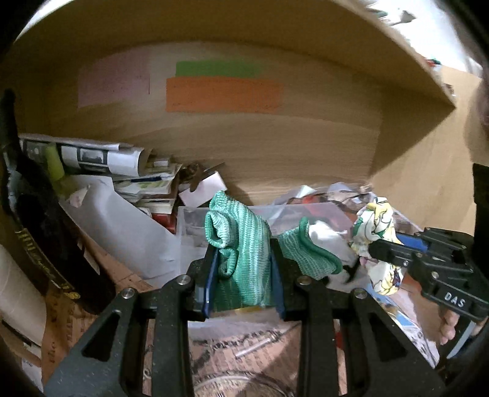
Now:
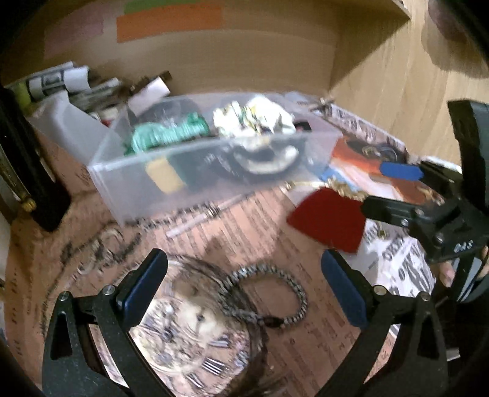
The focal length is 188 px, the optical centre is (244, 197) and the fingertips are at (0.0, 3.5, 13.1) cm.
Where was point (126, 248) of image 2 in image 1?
[195, 362]
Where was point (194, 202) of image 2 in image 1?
[260, 329]
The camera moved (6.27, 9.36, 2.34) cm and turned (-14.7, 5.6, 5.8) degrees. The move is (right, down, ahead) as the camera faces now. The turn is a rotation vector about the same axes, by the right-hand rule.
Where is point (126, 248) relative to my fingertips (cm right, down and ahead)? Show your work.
Same point in image 1: (195, 362)
Lens distortion: too large to triangulate
Depth by eye ≈ 15.0 cm
Right of the camera ≈ -11.4 cm
Down from the camera ≈ 4.9 cm
Offset = (right, down, depth) - fingertips = (-11.4, 4.9, 15.0) - (0.0, 3.5, 13.1) = (-11.4, 1.4, 1.9) cm
Between the fingers? no
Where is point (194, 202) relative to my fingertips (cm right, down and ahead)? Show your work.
Same point in image 1: (260, 329)
Lens distortion: too large to triangulate
Depth by eye ≈ 18.6 cm
Right of the camera ≈ -5.1 cm
Down from the camera ≈ 0.4 cm
Offset = (right, down, depth) - fingertips = (-5.1, 0.4, 18.6) - (0.0, 3.5, 13.1) = (-5.1, -3.1, 5.5) cm
Between the fingers? no
